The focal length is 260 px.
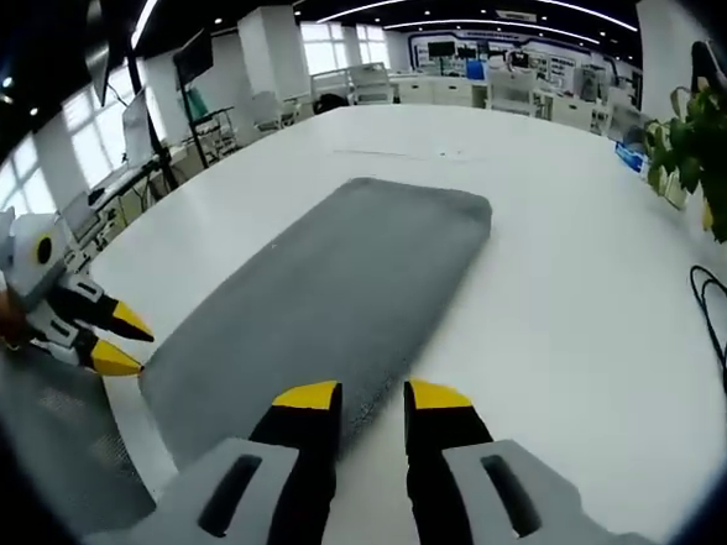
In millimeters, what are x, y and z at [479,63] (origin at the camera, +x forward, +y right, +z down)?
(2197, 1407, -2538)

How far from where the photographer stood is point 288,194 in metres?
0.389

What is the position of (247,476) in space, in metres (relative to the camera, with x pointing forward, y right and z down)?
(0.046, -0.029, 0.052)

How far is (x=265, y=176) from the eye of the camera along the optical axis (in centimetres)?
48.0

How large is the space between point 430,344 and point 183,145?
271.7 centimetres

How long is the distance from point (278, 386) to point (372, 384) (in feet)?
0.211

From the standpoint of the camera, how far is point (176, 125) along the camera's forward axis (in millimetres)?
3234

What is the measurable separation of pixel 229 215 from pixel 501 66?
3406mm

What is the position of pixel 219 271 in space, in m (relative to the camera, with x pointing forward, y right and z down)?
(0.275, -0.169, -0.001)

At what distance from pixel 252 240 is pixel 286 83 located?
4.519 m

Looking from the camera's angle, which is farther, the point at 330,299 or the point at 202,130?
the point at 202,130

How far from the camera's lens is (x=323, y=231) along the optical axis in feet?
0.938

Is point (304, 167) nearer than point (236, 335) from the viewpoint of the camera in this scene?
No

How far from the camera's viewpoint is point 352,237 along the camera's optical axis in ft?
0.879

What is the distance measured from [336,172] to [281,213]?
13.4cm

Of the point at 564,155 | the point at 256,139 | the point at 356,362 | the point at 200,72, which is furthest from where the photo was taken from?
the point at 256,139

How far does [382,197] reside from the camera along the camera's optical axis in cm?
31.9

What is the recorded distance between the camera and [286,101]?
316.0cm

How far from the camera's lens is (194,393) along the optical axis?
16.0 cm

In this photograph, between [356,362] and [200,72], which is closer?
[356,362]

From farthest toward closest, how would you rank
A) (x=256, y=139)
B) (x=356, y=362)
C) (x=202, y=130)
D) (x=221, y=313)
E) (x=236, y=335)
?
(x=256, y=139) > (x=202, y=130) > (x=221, y=313) > (x=236, y=335) > (x=356, y=362)

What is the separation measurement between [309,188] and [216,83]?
199.39 inches

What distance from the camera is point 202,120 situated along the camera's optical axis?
1398mm
